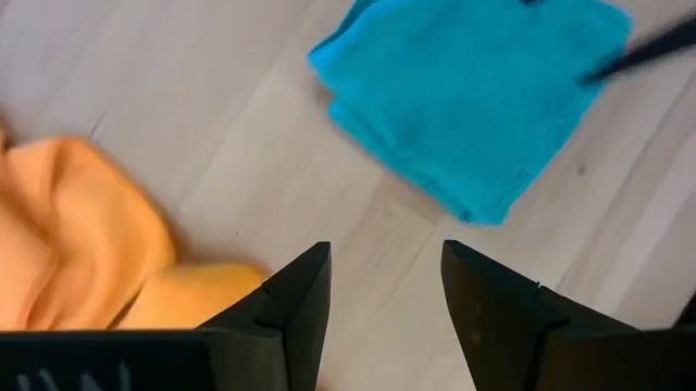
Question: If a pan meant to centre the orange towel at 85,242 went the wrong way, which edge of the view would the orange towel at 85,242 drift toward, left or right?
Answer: left

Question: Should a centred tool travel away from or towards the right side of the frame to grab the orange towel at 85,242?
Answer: away from

